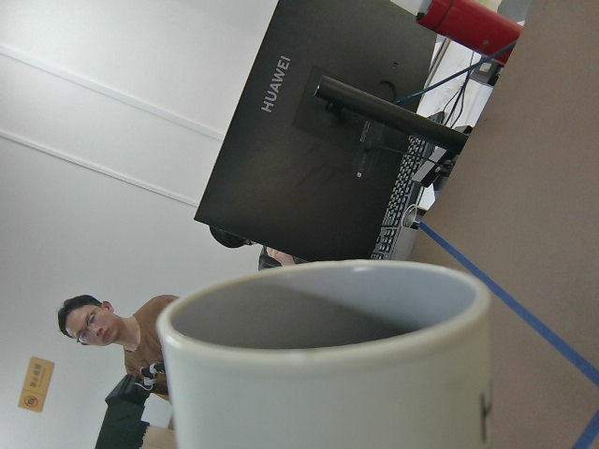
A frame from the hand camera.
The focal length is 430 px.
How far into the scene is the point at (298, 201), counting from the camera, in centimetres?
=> Roughly 74.8 centimetres.
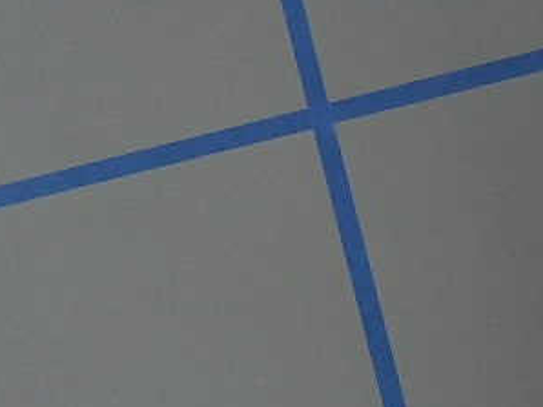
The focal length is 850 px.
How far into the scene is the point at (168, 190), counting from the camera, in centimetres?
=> Roughly 40.0 centimetres.
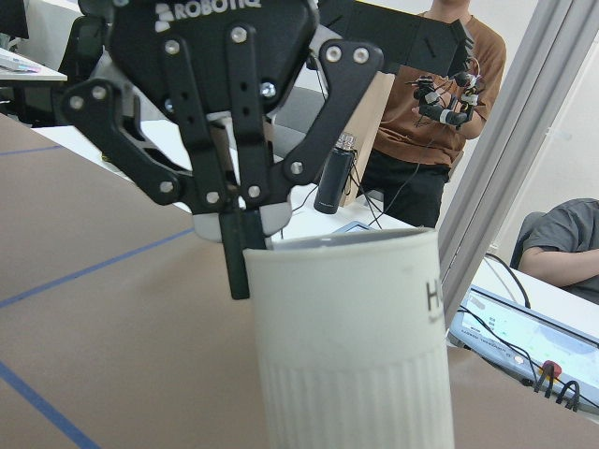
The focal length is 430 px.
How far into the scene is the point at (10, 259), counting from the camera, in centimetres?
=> Roughly 54.8 centimetres.
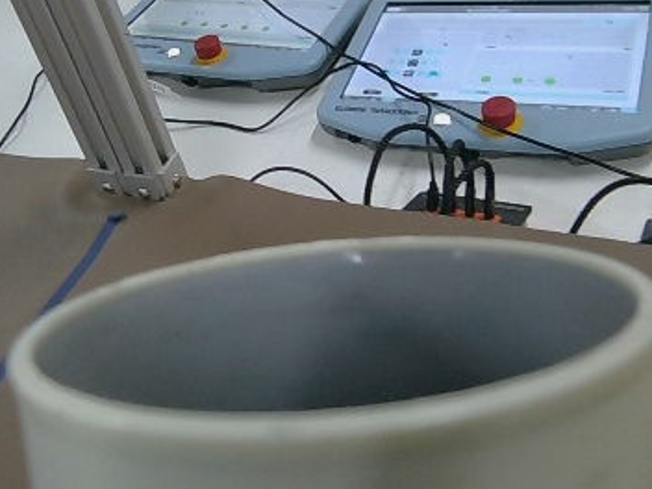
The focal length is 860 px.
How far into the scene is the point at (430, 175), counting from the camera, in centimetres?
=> Roughly 72.2 centimetres.
